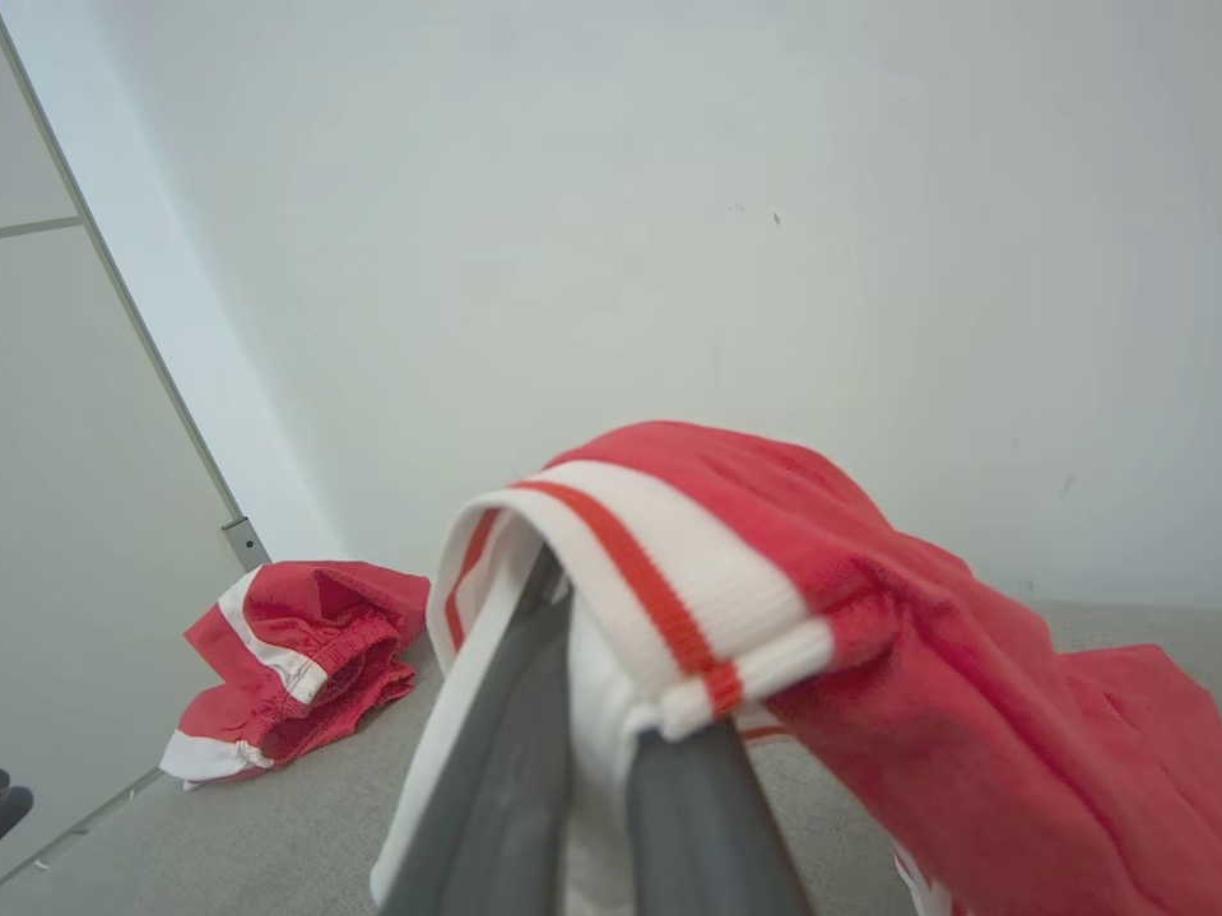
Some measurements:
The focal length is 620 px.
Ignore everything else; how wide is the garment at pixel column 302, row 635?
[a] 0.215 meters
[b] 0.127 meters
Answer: [b]
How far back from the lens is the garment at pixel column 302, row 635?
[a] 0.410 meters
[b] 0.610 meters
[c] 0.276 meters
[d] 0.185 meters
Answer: [a]
